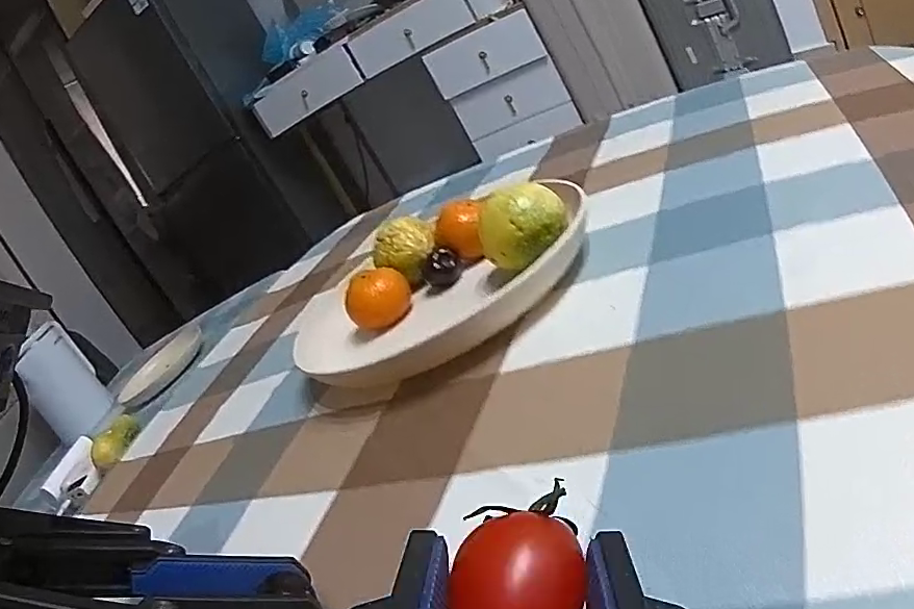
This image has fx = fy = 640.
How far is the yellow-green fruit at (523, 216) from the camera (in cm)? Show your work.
Physical span ~ 5.1 cm
Edge pixels: (484, 252), (553, 190)
Span in pixels = sqrt((553 - 484)**2 + (252 - 190)**2) = 93 px
Depth = focal length * physical span / span in pixels = 640 * 5.1 / 93 = 35.1 cm
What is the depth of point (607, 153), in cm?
49.5
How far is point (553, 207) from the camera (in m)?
0.337
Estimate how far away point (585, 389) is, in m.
0.254
